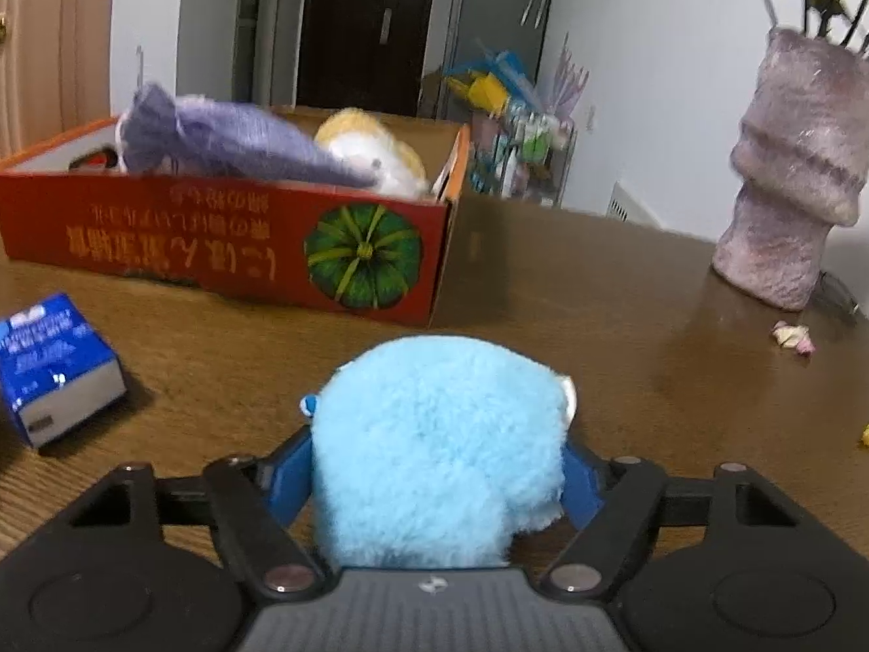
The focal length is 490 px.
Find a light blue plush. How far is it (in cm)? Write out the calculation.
Pixel: (439, 440)
Opposite edges: (314, 452), (562, 452)
Apparent span = 562 - 314 = 248 px
True span: about 6.4 cm
Distance = focal length * true span / apparent span = 490 * 6.4 / 248 = 12.6 cm
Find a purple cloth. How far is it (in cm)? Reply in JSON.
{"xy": [191, 135], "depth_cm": 18.7}
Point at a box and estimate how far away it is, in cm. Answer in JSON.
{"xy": [57, 372], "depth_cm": 14.7}
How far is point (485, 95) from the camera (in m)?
2.212
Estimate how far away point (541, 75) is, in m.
2.388
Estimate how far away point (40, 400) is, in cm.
13.6
